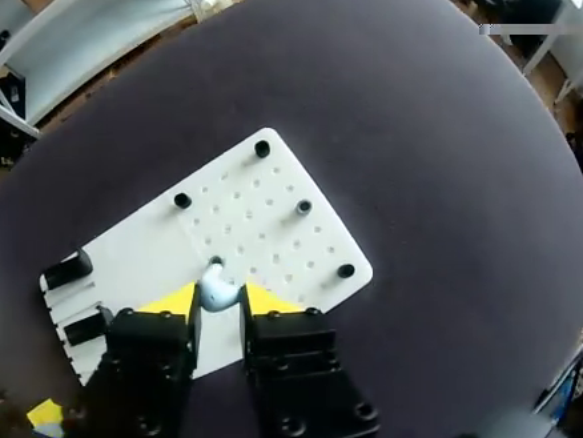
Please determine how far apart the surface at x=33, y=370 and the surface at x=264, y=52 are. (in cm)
47.2 cm.
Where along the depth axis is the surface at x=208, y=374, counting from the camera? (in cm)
20.9 cm.
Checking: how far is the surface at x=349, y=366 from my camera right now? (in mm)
213 mm.
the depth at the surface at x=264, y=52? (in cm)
26.3 cm.
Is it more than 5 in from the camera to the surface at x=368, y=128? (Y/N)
Y.
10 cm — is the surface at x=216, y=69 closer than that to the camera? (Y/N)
N.
